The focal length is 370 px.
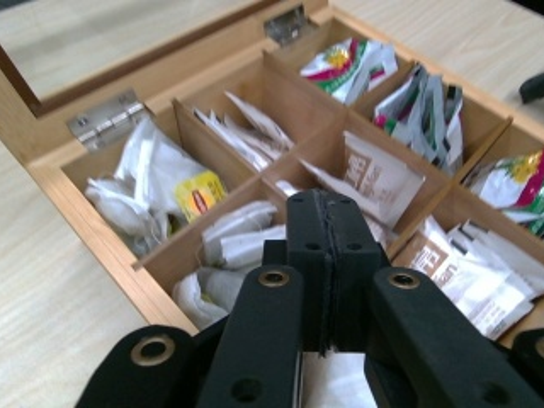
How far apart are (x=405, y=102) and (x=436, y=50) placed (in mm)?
190

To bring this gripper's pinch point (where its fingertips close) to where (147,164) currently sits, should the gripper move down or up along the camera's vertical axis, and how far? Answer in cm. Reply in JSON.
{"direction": "up", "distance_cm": 2.7}

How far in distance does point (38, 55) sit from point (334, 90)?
0.908 ft

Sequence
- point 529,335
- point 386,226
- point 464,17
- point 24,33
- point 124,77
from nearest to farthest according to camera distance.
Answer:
point 529,335 → point 124,77 → point 386,226 → point 24,33 → point 464,17

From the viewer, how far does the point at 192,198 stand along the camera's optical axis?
18.7 cm

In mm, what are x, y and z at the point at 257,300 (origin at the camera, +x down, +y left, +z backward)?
(18, 3, -68)

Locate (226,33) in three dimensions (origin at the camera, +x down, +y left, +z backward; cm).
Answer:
(-10.5, 2.7, -22.6)

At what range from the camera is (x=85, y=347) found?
20.7 centimetres

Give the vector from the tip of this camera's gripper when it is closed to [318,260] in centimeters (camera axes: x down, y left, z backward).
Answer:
(0.5, 0.4, 3.1)

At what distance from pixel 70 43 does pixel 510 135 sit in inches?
14.76

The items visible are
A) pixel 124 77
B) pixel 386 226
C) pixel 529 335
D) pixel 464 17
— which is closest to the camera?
pixel 529 335

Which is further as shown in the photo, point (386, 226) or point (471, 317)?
point (386, 226)

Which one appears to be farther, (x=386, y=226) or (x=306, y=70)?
(x=306, y=70)

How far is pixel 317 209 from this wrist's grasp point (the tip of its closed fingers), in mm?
7

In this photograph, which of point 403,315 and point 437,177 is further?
point 437,177

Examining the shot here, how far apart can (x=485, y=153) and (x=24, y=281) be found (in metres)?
0.288

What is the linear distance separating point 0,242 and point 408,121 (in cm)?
26.4

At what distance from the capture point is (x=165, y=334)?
6.3 cm

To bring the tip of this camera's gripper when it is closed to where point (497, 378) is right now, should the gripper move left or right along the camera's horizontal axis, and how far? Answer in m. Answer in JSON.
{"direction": "right", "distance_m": 0.016}

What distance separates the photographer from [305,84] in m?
0.225

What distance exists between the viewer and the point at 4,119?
0.171 metres

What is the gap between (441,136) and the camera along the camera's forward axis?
191 mm

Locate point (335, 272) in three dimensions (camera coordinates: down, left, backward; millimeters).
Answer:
(16, -15, -83)

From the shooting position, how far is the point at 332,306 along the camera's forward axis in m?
0.085

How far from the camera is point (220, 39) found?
22.5 centimetres

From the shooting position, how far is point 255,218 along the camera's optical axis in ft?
0.588

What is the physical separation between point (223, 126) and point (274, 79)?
0.046 meters
